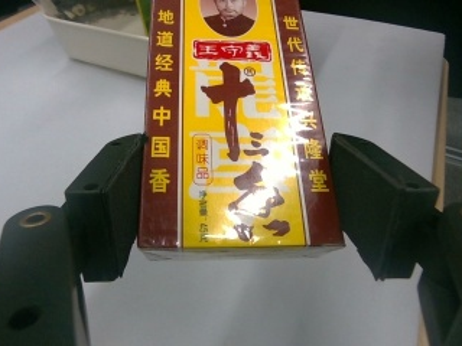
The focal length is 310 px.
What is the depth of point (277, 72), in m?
0.102
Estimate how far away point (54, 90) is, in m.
0.312
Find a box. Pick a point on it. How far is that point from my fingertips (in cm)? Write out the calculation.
Where the fingertips would meet: pixel (231, 159), depth ≈ 10.8 cm
Box: pixel (237, 192), depth ≈ 8.5 cm
Ahead = object depth - fingertip depth = 8.5 - 10.8 = -2.3 cm
Right of the fingertips ≈ 0.1 cm
Down from the fingertips ≈ 1.0 cm
Total distance = sqrt(ahead^2 + right^2 + down^2) = sqrt((-2.3)^2 + 0.1^2 + 1.0^2) = 2.5 cm
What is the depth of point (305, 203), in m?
0.086
